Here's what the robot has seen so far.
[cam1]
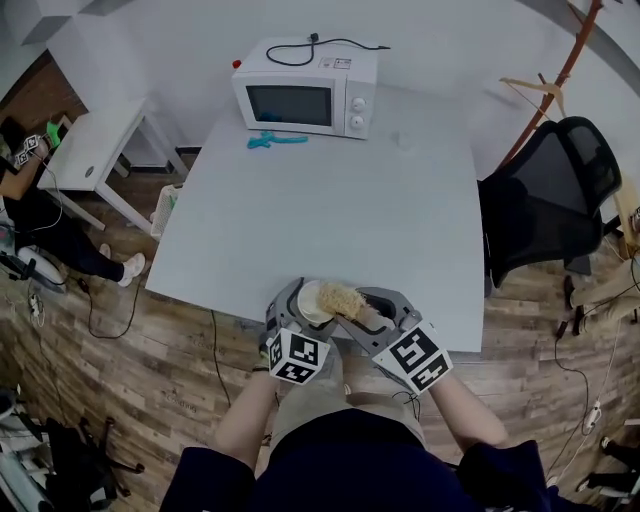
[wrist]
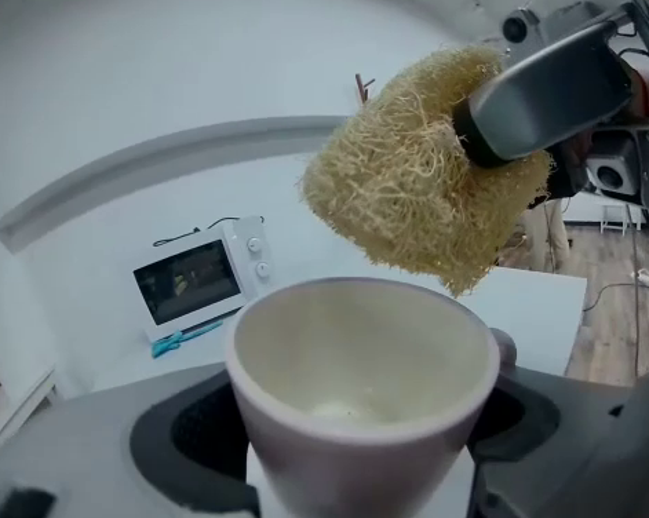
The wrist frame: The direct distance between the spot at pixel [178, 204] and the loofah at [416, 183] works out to 114.5 centimetres.
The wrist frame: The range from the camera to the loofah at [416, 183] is 4.9 centimetres.
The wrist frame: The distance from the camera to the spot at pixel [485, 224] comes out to 5.5 centimetres.
